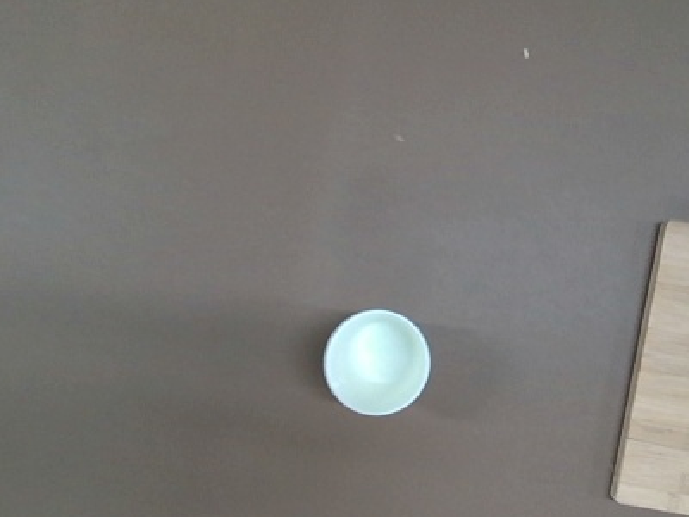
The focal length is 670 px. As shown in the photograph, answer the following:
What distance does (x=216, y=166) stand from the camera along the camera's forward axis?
0.58 metres

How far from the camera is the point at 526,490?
0.53 m

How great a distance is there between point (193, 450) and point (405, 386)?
7.56 inches

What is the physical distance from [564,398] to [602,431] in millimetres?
42

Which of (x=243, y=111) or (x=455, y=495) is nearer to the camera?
(x=455, y=495)

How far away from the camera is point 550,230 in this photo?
54.5 cm

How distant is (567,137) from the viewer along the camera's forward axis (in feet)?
1.80

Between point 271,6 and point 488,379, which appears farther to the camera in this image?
point 271,6

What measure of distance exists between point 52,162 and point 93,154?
0.04 metres

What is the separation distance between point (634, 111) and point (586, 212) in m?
0.09

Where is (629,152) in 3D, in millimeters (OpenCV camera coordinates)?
(236, -88, 540)

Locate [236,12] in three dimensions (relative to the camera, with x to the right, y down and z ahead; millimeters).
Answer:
(-88, -203, 589)

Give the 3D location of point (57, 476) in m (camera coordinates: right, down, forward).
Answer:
(-0.246, 0.189, 0.586)

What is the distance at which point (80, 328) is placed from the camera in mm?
591

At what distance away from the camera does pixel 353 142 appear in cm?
57.0

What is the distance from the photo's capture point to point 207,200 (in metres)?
0.58

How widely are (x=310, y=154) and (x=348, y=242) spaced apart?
8.0cm

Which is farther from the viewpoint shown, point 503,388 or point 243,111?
point 243,111

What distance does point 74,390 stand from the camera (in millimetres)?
588

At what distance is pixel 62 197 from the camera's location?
1.965 ft

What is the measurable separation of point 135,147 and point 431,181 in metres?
0.25
